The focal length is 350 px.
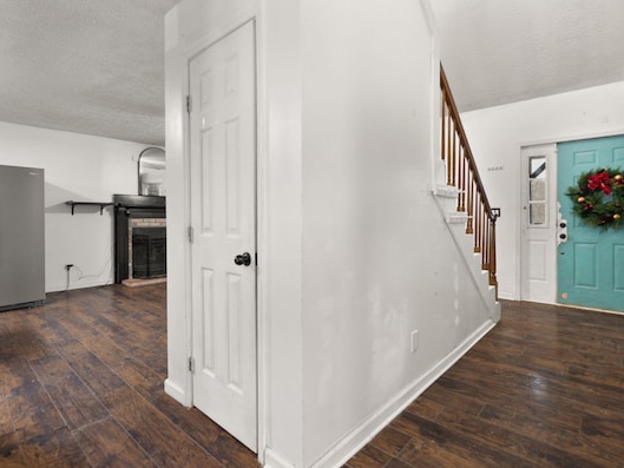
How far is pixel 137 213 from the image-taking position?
6.04m

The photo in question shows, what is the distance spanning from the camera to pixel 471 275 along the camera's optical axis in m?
2.93

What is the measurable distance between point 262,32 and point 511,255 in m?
4.20

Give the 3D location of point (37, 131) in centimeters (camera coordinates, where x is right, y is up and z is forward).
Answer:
(-397, 148, 512)

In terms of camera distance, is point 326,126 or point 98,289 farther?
point 98,289

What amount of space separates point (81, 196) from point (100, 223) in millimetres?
508

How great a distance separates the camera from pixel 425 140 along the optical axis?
2270mm

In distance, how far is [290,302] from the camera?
4.68 feet

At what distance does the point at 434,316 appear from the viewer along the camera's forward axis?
2.36 metres

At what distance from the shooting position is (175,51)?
2.05m

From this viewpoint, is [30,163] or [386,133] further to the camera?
[30,163]

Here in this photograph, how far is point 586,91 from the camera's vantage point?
3.93m

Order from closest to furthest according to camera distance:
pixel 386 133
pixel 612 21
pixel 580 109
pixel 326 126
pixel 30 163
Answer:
1. pixel 326 126
2. pixel 386 133
3. pixel 612 21
4. pixel 580 109
5. pixel 30 163

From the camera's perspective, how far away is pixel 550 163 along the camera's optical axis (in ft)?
13.9

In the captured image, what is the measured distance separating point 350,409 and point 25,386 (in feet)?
7.08

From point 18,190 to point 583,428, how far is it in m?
5.80

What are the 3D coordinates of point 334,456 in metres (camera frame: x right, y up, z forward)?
(0.10, -0.97, 1.54)

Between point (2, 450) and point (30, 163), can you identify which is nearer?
point (2, 450)

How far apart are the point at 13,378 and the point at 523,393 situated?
3.32 metres

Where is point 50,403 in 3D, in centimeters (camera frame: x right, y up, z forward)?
(-153, -100, 209)

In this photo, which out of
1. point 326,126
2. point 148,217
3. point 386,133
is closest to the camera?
point 326,126

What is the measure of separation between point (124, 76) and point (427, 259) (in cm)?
320

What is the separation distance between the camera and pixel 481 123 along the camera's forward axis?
4683 mm
